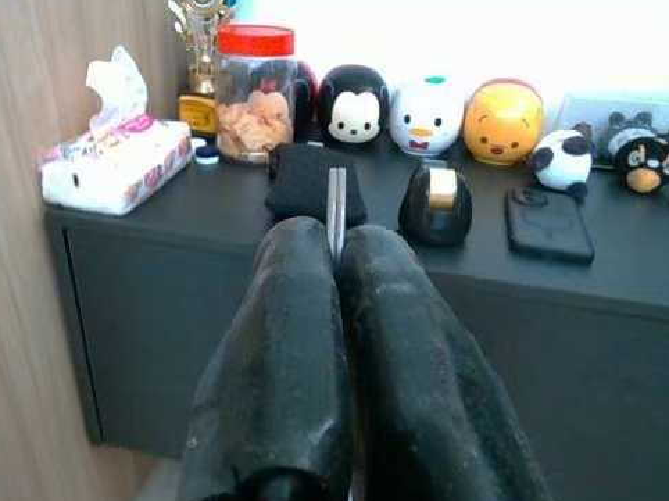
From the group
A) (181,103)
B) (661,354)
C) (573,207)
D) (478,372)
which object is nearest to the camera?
(478,372)

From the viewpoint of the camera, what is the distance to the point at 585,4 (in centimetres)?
78.9

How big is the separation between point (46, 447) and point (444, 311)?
700mm

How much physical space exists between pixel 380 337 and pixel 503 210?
62.1cm

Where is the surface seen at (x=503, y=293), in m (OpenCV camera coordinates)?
(0.155, 0.039, 0.529)

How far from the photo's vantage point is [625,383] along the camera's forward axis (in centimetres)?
55.5

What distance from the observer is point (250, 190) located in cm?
65.4

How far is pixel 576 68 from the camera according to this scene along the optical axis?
2.711 feet

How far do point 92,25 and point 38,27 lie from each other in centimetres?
9.4

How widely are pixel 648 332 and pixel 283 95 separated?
492 mm

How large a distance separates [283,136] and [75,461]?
50.1 cm

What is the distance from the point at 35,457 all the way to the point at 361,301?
683mm

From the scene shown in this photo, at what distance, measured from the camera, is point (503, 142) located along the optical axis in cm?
76.7

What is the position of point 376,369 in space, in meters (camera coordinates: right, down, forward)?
(0.005, 0.013, 0.063)

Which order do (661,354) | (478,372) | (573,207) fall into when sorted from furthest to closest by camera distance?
(573,207), (661,354), (478,372)

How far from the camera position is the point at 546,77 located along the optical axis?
0.837 metres

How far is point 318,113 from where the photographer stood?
81.7 centimetres

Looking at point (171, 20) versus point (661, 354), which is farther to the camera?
point (171, 20)

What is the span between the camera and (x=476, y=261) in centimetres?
55.1

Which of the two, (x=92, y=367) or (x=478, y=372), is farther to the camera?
(x=92, y=367)

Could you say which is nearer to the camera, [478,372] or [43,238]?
[478,372]

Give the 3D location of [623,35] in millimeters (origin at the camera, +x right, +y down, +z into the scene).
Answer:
(402, -300, 799)

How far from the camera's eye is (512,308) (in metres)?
0.535
